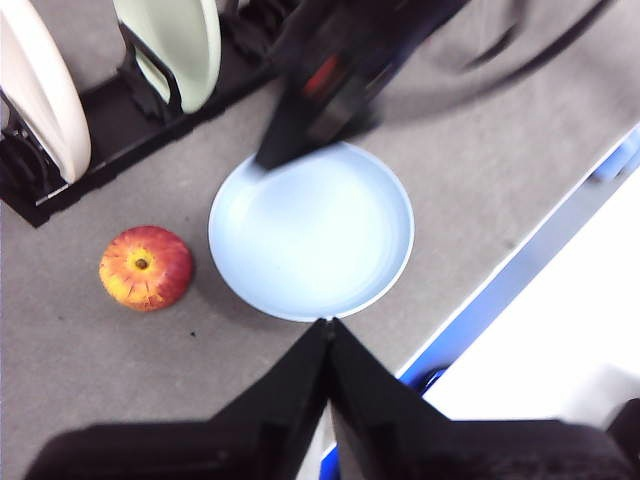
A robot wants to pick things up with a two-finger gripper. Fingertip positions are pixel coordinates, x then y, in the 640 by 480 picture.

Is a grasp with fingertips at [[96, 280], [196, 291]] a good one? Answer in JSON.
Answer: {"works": true}

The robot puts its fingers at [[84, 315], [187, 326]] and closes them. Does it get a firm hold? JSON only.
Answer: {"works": false, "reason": "slips"}

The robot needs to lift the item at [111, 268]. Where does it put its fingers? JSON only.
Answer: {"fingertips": [[108, 306], [192, 239]]}

